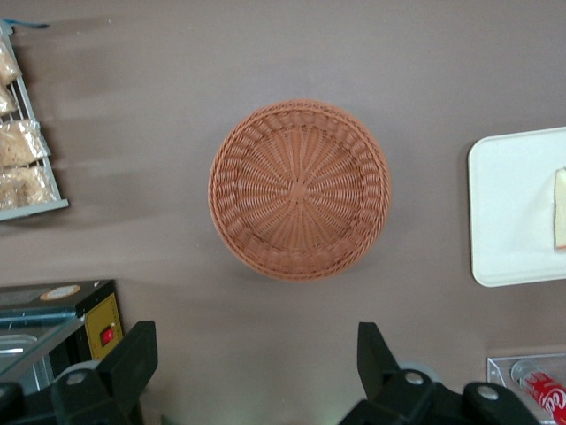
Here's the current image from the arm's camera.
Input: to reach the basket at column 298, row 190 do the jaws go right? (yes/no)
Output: yes
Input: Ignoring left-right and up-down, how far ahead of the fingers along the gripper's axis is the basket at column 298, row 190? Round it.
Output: Still 44 centimetres.
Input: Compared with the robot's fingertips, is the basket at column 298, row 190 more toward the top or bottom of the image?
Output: The basket at column 298, row 190 is closer to the top edge than the robot's fingertips.
